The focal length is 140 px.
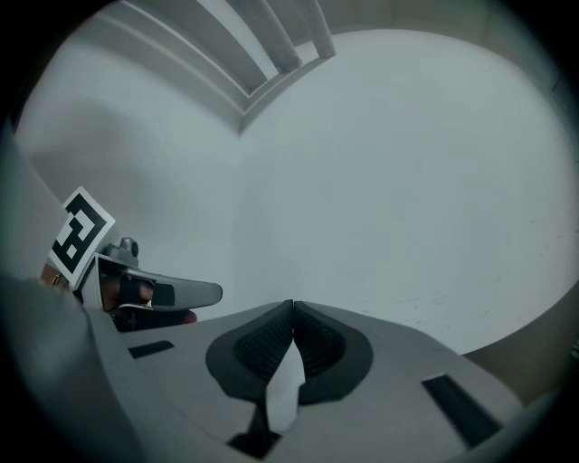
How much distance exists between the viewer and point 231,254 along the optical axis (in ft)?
1.600

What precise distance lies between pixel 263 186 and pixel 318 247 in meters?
0.272

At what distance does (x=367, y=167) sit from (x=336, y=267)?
0.861 ft

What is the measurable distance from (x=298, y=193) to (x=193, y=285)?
0.333 meters

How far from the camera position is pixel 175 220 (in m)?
0.345

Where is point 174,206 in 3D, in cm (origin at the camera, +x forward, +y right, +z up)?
(34.0, -35.3, 7.4)

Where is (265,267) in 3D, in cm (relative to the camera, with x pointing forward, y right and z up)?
(40.7, -7.6, -11.1)

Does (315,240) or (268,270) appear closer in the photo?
(315,240)

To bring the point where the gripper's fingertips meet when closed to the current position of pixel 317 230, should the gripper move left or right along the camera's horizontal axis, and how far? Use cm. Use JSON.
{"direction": "right", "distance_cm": 7.8}

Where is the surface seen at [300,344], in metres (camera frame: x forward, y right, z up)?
(0.090, 0.008, -0.091)

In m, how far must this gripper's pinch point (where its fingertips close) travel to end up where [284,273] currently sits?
0.278

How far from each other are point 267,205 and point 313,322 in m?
0.387

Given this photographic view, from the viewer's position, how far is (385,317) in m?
0.247

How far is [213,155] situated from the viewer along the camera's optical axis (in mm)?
449

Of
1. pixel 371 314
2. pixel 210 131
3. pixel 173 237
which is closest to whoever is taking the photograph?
pixel 371 314

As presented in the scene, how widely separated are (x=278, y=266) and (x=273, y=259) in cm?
2.6

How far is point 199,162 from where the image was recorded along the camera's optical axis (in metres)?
0.403

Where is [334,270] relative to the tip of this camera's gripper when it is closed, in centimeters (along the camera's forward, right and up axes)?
(20.8, 11.3, -4.4)

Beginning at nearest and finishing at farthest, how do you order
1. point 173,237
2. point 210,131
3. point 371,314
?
1. point 371,314
2. point 173,237
3. point 210,131

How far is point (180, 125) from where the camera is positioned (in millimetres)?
316

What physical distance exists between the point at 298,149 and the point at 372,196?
26.7 cm

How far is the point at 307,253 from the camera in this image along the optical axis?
0.351m

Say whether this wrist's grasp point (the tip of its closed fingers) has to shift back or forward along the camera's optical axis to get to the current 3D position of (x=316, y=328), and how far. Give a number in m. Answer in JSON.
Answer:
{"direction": "back", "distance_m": 0.031}

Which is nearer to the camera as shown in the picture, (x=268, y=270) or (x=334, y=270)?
(x=334, y=270)

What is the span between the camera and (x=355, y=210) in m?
0.308

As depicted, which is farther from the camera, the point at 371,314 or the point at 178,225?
the point at 178,225

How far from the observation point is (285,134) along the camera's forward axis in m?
0.434
